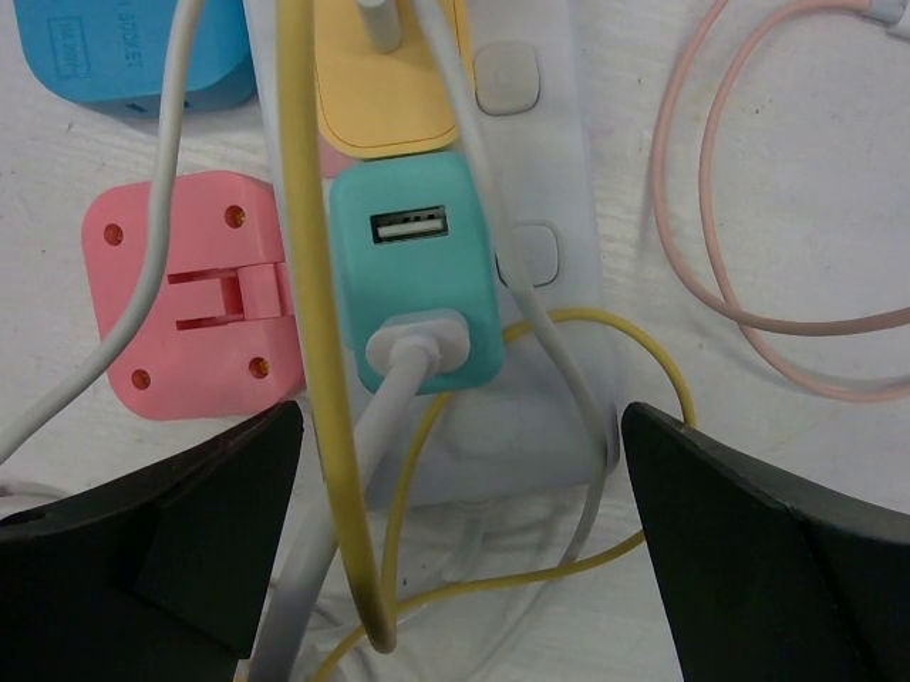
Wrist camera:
Of the two sideways gaps around the pink plug at pixel (216, 348), is the gap to the left border the larger one?
no
Which way should the camera turn, right or left, for the pink plug at pixel (216, 348) to leave the frame before whatever is at the centre of the current view does?
right
